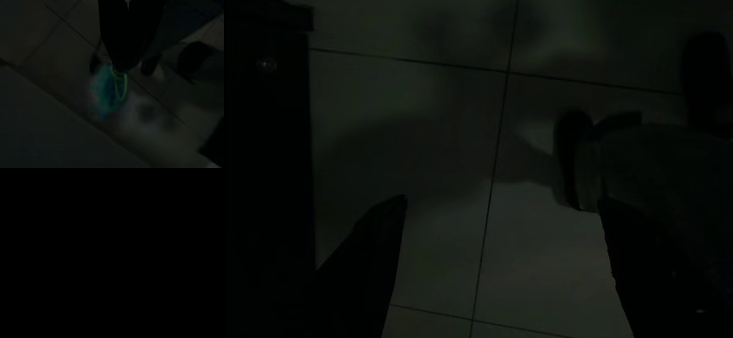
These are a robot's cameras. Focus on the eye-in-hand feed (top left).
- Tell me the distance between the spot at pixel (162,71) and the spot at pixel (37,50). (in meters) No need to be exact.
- Around 0.54 m, point to point.
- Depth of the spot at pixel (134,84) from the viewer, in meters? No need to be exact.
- 0.63 m.
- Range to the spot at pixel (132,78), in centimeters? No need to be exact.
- 63 cm or so.
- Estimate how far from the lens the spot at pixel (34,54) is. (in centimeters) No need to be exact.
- Looks like 57 cm.
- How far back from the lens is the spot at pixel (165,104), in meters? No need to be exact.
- The camera is 0.66 m from the spot at pixel (165,104).
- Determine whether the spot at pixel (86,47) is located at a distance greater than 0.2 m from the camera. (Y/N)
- Y
